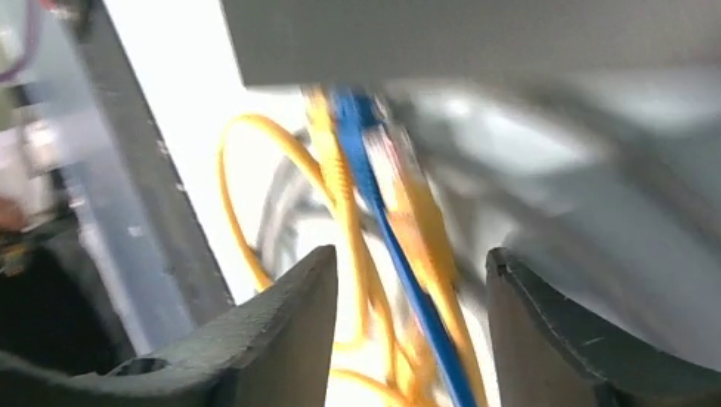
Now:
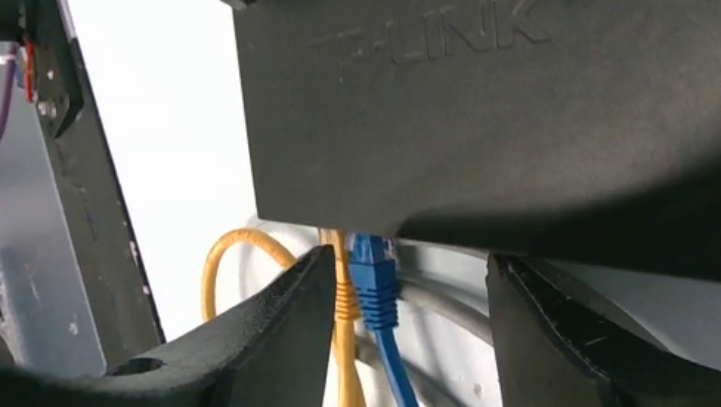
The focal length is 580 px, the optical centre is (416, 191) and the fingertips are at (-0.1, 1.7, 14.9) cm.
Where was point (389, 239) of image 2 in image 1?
[375, 93]
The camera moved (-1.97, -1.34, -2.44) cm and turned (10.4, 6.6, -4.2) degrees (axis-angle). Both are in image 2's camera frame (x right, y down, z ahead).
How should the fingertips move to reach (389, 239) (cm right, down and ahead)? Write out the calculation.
Match in image 1: (375, 93)
Lens distortion: small
Without the rotation = (375, 93) rotated by (-10.4, -6.6, 4.2) degrees = (311, 193)
Shift in x = 311 - 389 = -78 px
Pixels from centre = 311 - 416 = -105 px
Depth = (focal length * move right - pixels from centre * move ahead) / shift = (580 * (-1.97) - (-105) * (-2.44)) / (-78) = (-1142.6 - 256.2) / (-78) = -1398.8 / (-78) = 17.9 cm
Right of the camera = (x - centre x) * depth / focal length = (389 - 416) * 17.9 / 580 = -0.8 cm
Down from the camera = (y - centre y) * depth / focal length = (239 - 191) * 17.9 / 580 = 1.5 cm
From the fingertips = (right, down, depth) - fingertips = (-0.8, 1.5, 17.9) - (-0.1, 1.7, 14.9) = (-0.7, -0.2, 3.0) cm
Between the fingers? no
